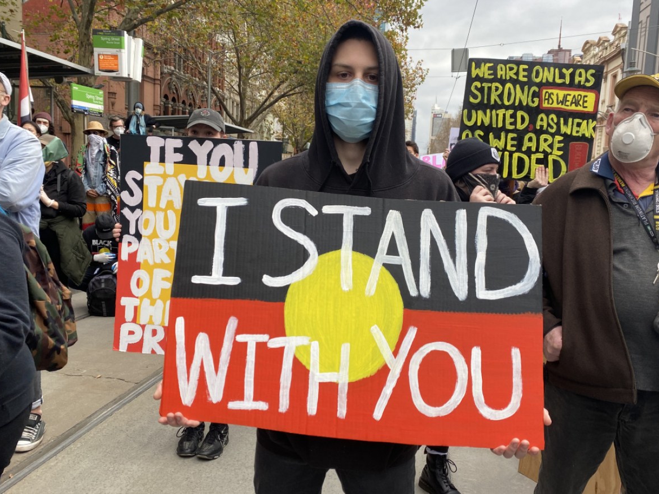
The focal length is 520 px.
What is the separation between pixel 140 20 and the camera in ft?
42.6

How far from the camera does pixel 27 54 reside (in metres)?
5.27

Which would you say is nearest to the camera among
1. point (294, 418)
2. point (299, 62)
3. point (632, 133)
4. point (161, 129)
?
point (294, 418)

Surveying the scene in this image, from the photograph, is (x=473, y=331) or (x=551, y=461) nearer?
(x=473, y=331)

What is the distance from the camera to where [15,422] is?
1.69m

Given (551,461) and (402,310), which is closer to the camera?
(402,310)

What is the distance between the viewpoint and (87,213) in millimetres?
6962

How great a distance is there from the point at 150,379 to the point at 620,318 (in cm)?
348

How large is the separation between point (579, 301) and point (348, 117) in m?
1.07

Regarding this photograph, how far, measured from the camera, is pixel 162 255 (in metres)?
3.03

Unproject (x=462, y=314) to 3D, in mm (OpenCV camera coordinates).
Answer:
(364, 186, 1409)

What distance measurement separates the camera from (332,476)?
2940 millimetres

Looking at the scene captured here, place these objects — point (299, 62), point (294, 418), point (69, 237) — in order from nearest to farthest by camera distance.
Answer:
point (294, 418) → point (69, 237) → point (299, 62)

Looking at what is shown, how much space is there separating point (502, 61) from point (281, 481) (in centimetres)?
404

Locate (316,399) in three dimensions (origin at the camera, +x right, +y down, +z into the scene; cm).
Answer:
(-4, 41, 139)

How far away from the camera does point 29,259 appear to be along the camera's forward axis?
223cm

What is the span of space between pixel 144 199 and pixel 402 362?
2.06m

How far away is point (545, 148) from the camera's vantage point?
14.2 ft

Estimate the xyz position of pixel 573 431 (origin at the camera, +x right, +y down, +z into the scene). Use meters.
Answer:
(0.93, 0.70, 1.95)

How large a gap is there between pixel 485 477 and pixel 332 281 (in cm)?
217

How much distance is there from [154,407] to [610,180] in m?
3.21

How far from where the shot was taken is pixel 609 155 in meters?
2.00

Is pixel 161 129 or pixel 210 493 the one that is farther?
pixel 161 129
